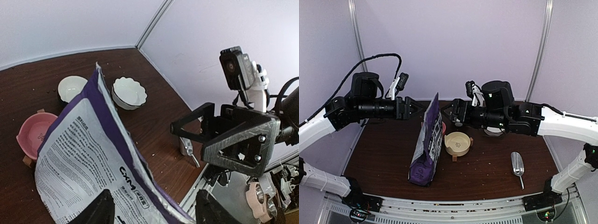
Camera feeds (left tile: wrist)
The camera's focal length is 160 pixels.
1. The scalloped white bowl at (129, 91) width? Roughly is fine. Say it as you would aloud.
thirteen centimetres
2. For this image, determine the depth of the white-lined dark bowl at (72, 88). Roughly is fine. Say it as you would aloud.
forty-five centimetres
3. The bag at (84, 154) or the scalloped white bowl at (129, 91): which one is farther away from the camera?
the scalloped white bowl
